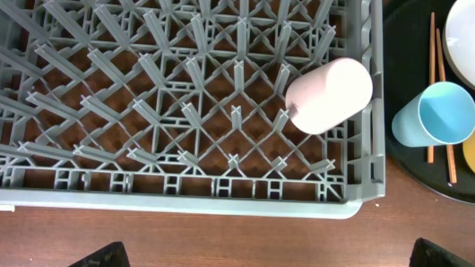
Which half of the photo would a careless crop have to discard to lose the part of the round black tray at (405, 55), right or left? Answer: right
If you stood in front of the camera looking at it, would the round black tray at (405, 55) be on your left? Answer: yes
